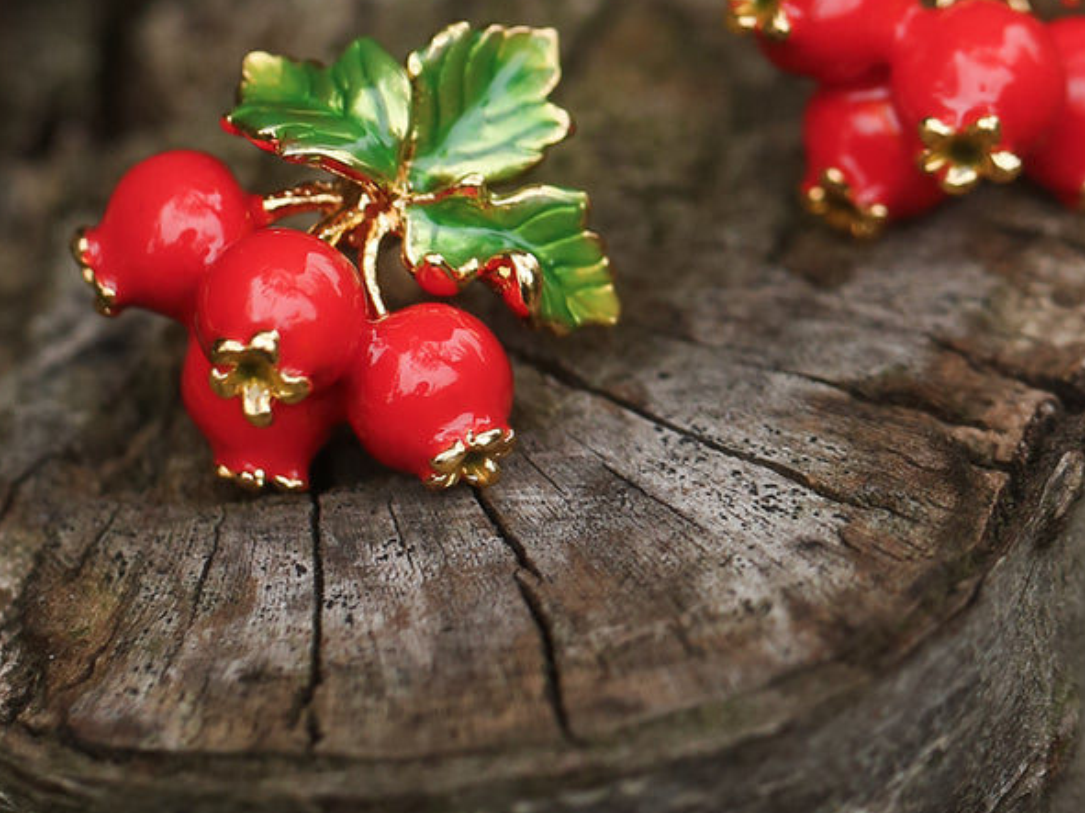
What's the camera's distance to the cranberry earring at pixel 329,272? [centimeters] Tell me briefly.
Answer: Approximately 10.5 centimeters.
The cranberry earring at pixel 329,272 — how wide is it in reality? [centimeters] Tell me briefly.
Answer: Somewhere near 1.9 centimeters.
If I'm looking through this camera, how far away is the red enamel berry at pixel 977,90? [centimeters] Answer in a sentence.
Answer: Its depth is about 11.2 centimeters.
